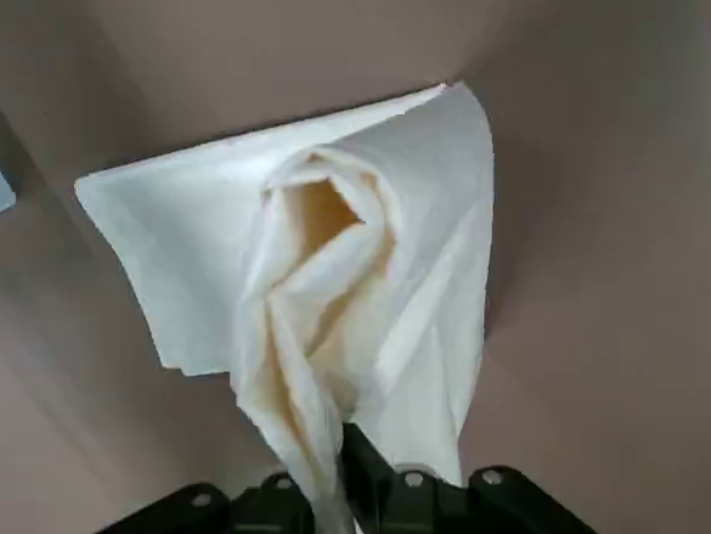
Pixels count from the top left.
Please determine how far apart point (579, 511) and point (210, 315) are. Measure in cm.
47.9
State how much farther from the camera point (469, 468) is than point (238, 230). Measure in cm.
7.9
If you measured from the camera, would point (243, 27) or point (579, 511) be closer?
point (243, 27)
which is deeper point (304, 131) or point (210, 315)
point (210, 315)
Is the gap between the camera and point (186, 315) smaller than 41 cm? (Y/N)
N
How far from point (304, 131) is point (238, 230) in cm?
11.8
